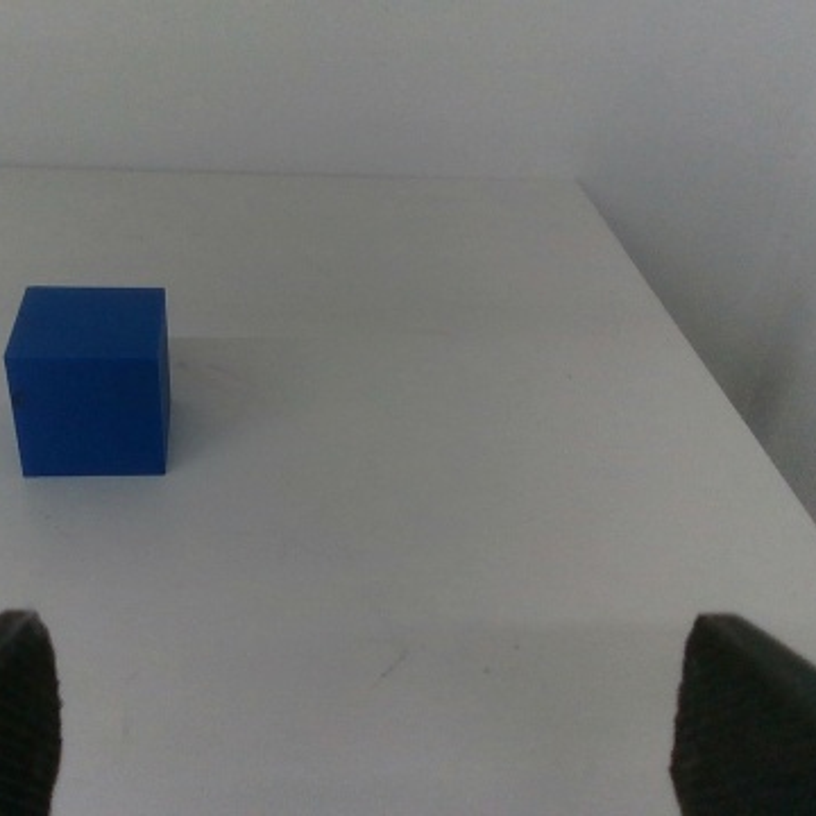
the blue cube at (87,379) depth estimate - 0.36 meters.
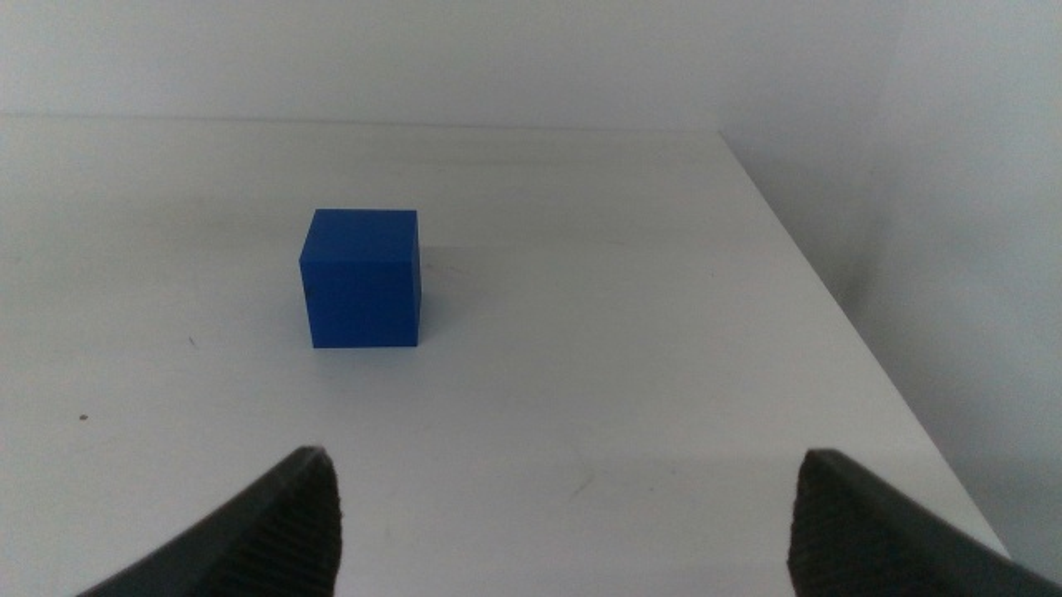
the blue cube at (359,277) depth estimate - 0.36 meters.
